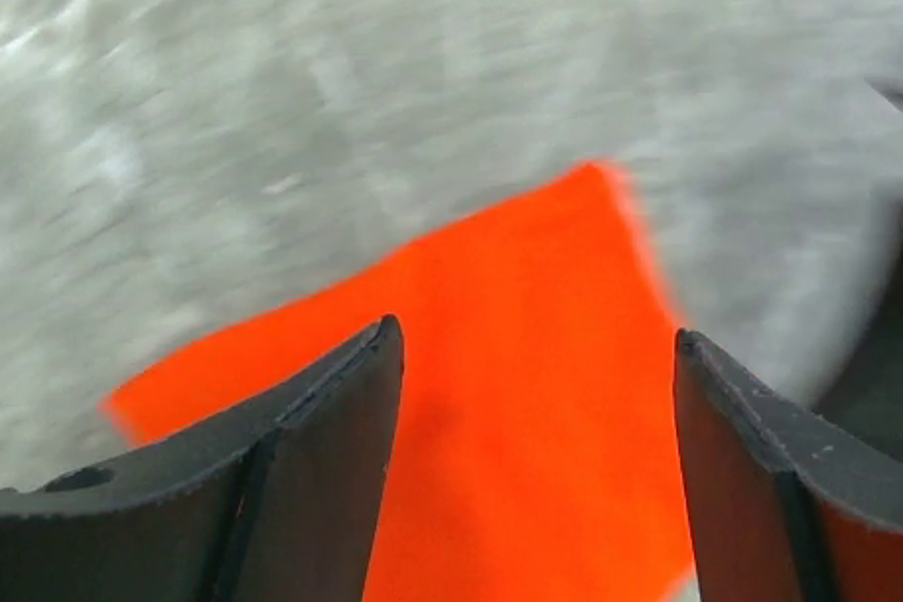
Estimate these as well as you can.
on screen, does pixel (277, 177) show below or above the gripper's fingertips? above
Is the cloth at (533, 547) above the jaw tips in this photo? no
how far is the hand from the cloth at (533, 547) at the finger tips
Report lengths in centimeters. 21.6
